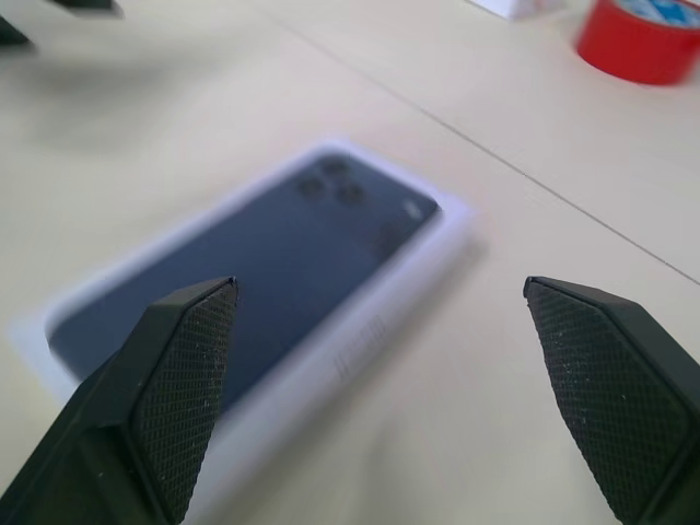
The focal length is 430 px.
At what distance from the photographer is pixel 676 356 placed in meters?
0.064

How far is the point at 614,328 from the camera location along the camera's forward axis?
0.230ft

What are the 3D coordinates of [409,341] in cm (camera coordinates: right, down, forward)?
(2.8, 3.5, 18.8)

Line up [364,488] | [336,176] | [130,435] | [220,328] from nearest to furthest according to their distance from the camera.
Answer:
[130,435] < [220,328] < [364,488] < [336,176]

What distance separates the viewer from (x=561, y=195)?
0.281 meters

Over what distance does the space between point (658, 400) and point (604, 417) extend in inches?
0.52

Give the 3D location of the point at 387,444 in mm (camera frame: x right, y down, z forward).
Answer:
(16, 69, 163)

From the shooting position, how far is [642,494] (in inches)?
2.48

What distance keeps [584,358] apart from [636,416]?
1.4 cm

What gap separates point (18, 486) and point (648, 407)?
0.085 metres

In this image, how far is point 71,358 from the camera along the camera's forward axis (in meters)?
0.151

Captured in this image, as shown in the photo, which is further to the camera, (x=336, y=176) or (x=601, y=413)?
(x=336, y=176)

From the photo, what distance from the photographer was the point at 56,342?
0.154 metres

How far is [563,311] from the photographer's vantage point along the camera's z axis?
0.086 metres

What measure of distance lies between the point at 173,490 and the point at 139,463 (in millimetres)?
11

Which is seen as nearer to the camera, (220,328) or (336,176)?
(220,328)

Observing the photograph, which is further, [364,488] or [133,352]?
[364,488]

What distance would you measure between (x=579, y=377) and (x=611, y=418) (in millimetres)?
10

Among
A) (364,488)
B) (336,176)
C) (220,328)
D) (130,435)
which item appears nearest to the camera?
(130,435)

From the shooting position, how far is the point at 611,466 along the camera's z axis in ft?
0.228

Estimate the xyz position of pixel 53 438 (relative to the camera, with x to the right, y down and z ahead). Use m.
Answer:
(-0.037, 0.022, 0.054)

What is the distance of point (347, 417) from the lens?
167 mm

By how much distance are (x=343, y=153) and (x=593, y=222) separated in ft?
0.531
